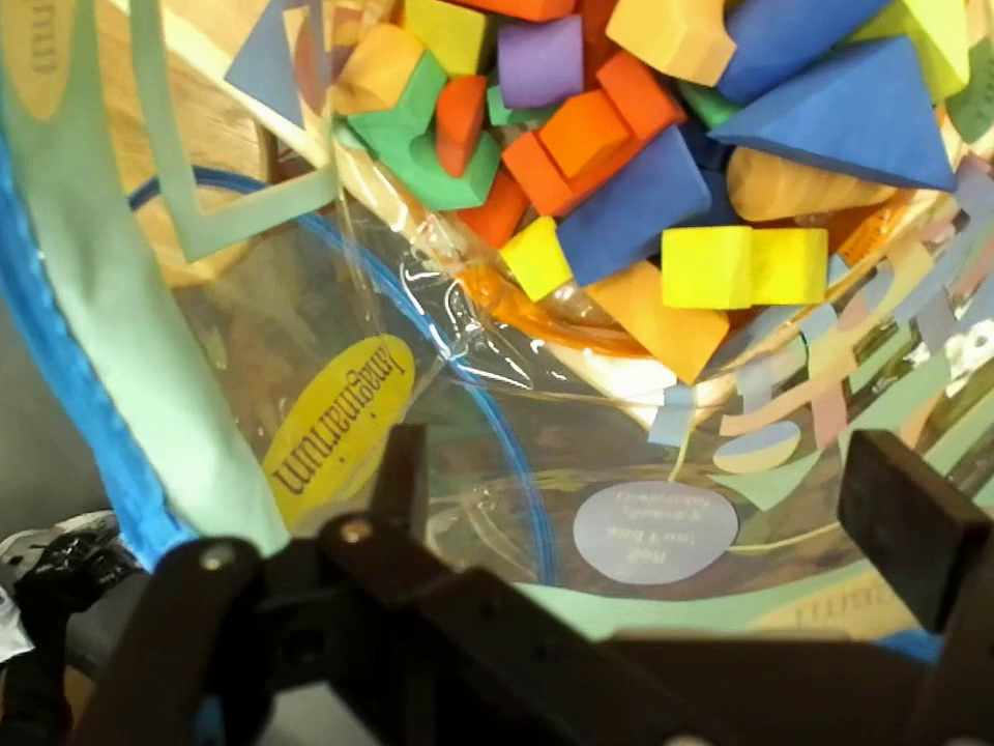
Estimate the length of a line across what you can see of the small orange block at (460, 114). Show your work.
Real span: about 4.6 cm
Opposite edges: (457, 176), (462, 77)
Apparent span = sqrt((462 - 457)^2 + (176 - 77)^2) = 99 px
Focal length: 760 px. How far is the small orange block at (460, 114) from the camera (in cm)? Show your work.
Depth = focal length * real span / apparent span = 760 * 4.6 / 99 = 35.3 cm
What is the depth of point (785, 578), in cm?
23.3
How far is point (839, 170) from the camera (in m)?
0.327
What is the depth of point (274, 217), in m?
0.292
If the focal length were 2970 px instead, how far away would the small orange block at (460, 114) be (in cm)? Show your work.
Depth = focal length * real span / apparent span = 2970 * 4.6 / 99 = 138.0 cm
